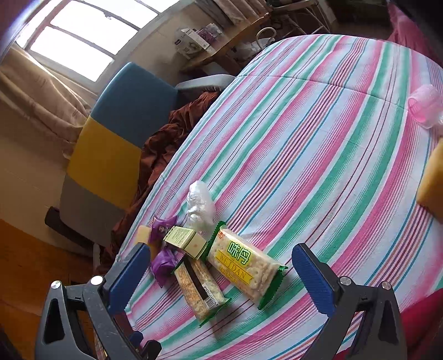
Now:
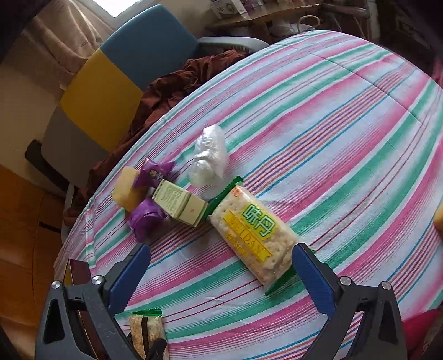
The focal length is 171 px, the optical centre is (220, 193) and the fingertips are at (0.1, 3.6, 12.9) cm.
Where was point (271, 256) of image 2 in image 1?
[253, 278]
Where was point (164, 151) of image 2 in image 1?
[167, 207]
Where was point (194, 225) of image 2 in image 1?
[196, 258]
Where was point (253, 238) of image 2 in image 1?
[237, 267]
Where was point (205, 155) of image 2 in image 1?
[194, 210]
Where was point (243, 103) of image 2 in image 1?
[219, 150]
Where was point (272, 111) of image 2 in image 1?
[242, 151]
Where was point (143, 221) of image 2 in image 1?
[161, 269]
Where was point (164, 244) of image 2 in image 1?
[177, 287]
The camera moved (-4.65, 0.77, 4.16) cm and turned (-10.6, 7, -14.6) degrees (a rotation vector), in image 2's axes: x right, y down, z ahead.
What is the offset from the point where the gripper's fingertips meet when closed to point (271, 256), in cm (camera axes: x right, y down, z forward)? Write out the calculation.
Same point in image 1: (253, 278)
Lens distortion: large, but it has little effect on this depth
Corrected for the turn = (253, 278) rotated by (10.6, -7, 14.6) degrees = (214, 244)
Shift in x = 214 − 271 = -57 px
Pixels from centre = 214 − 220 = -6 px
Depth = (focal length × move right − pixels from centre × move ahead) ÷ shift = (171 × (-4.65) − (-6) × 4.16) ÷ (-57) = (-795.15 − (-24.96)) ÷ (-57) = -770.19 ÷ (-57) = 13.5 cm
Right of the camera ≈ 4.4 cm
Down from the camera ≈ 5.3 cm
From the fingertips = (right, down, depth) − fingertips = (4.4, 5.3, 13.5) − (0.1, 3.6, 12.9) = (4.3, 1.7, 0.6) cm
Would closing now pinch that exact spot? maybe
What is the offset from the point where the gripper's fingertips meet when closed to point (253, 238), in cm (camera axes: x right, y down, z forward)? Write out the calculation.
Same point in image 1: (237, 267)
Lens distortion: small
Corrected for the turn = (237, 267) rotated by (10.6, -7, 14.6) degrees = (202, 231)
Shift in x = 202 − 253 = -51 px
Pixels from centre = 202 − 220 = -18 px
Depth = (focal length × move right − pixels from centre × move ahead) ÷ shift = (171 × (-4.65) − (-18) × 4.16) ÷ (-51) = (-795.15 − (-74.88)) ÷ (-51) = -720.27 ÷ (-51) = 14.1 cm
Right of the camera = (x − centre x) × depth ÷ focal length = (253 − 220) × 14.1 ÷ 171 = 2.7 cm
Down from the camera = (y − centre y) × depth ÷ focal length = (238 − 193) × 14.1 ÷ 171 = 3.7 cm
From the fingertips = (right, down, depth) − fingertips = (2.7, 3.7, 14.1) − (0.1, 3.6, 12.9) = (2.6, 0.1, 1.2) cm
Would closing now pinch that exact spot? maybe
